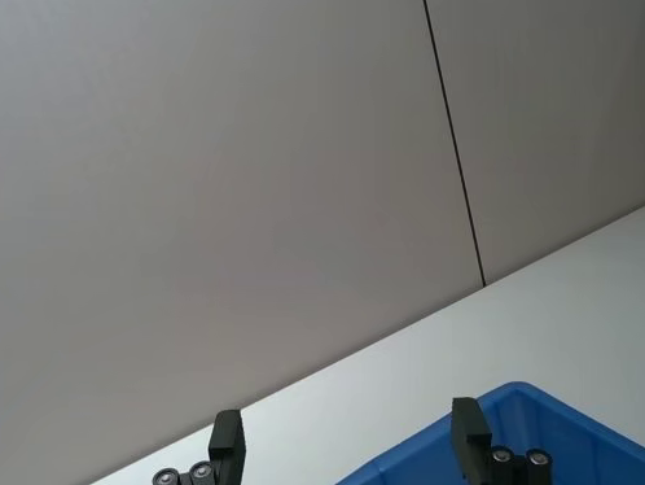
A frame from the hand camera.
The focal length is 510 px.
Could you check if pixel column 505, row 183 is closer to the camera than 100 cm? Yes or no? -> yes
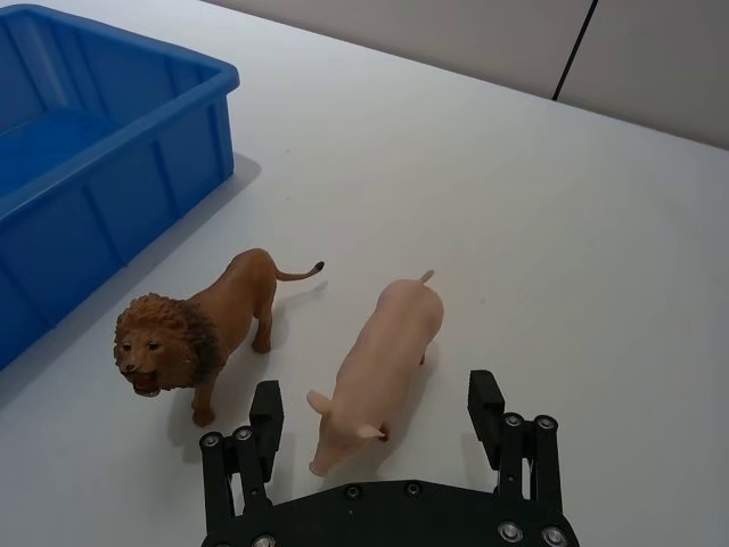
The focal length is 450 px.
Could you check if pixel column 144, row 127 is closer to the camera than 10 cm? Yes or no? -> no
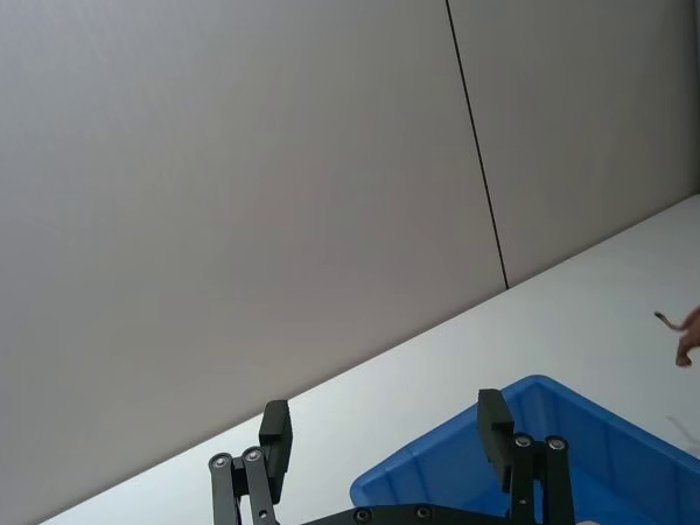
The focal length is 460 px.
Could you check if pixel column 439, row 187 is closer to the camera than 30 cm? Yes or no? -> no
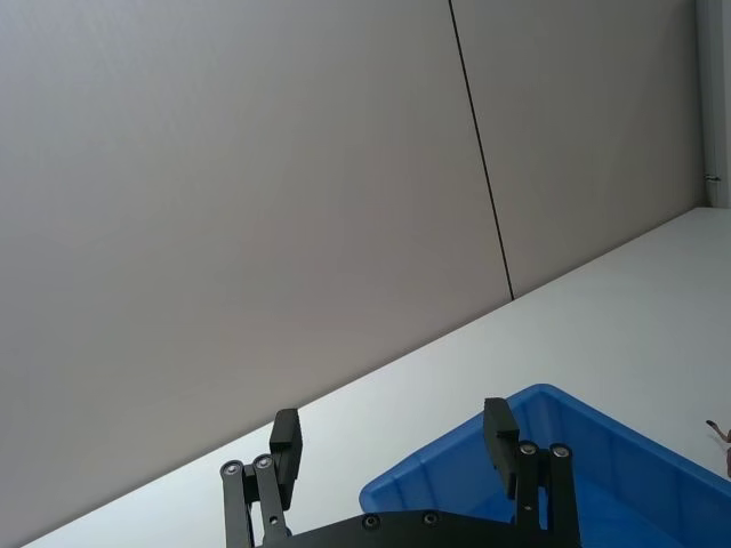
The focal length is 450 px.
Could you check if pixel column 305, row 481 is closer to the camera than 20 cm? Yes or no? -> no
